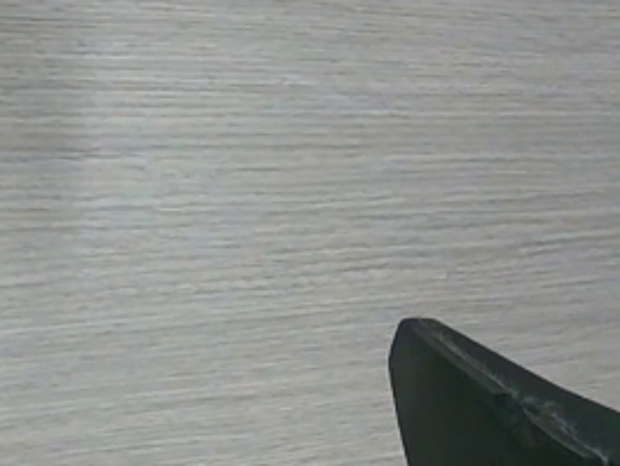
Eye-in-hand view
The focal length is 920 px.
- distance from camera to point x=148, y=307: 29 centimetres
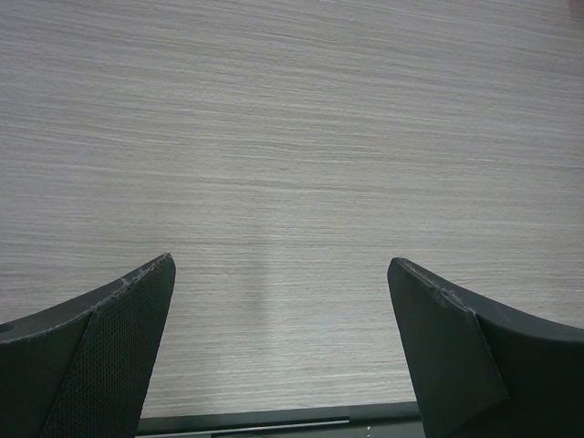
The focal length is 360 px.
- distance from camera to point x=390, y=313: 39 centimetres
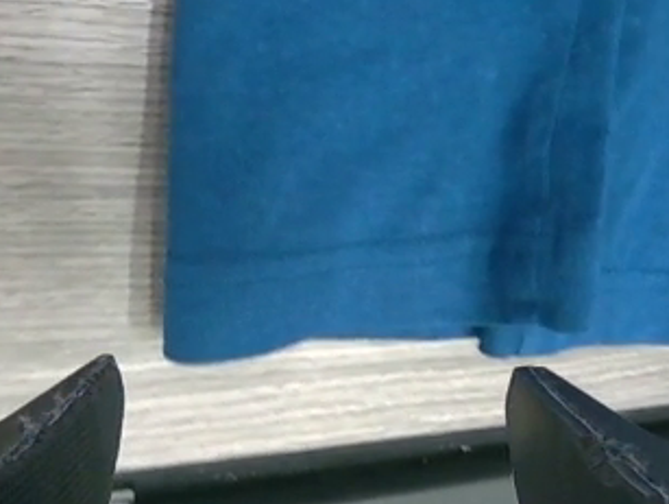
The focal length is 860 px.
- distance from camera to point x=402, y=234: 22 centimetres
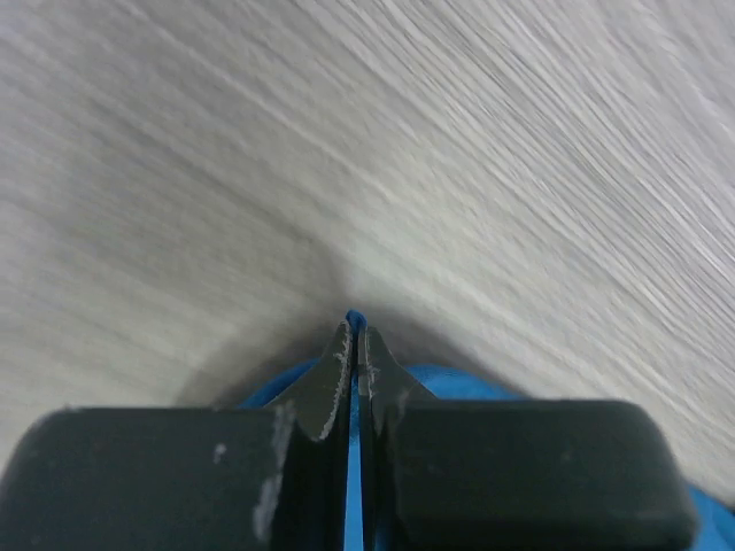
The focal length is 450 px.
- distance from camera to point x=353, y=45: 13 centimetres
